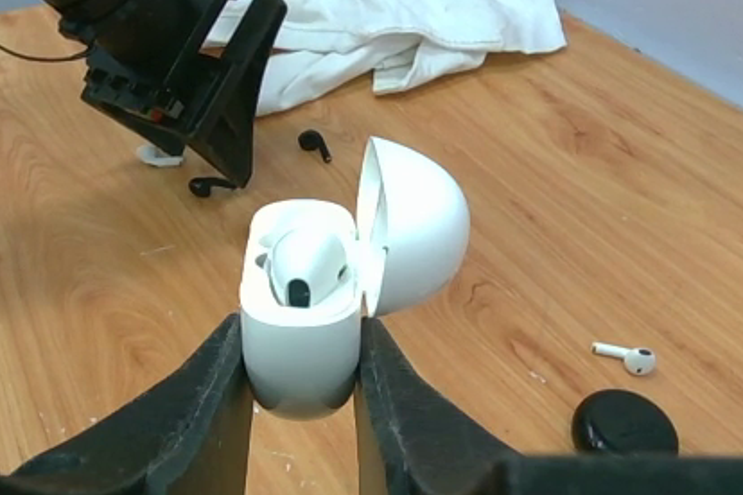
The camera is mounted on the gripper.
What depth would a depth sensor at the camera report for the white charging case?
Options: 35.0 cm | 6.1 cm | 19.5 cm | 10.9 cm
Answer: 10.9 cm
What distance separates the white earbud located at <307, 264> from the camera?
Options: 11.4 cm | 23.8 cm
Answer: 11.4 cm
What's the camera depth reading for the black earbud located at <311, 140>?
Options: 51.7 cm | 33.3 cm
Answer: 51.7 cm
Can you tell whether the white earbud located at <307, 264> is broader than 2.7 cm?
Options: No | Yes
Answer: No
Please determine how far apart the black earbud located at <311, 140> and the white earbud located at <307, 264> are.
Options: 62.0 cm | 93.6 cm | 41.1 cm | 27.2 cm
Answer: 41.1 cm
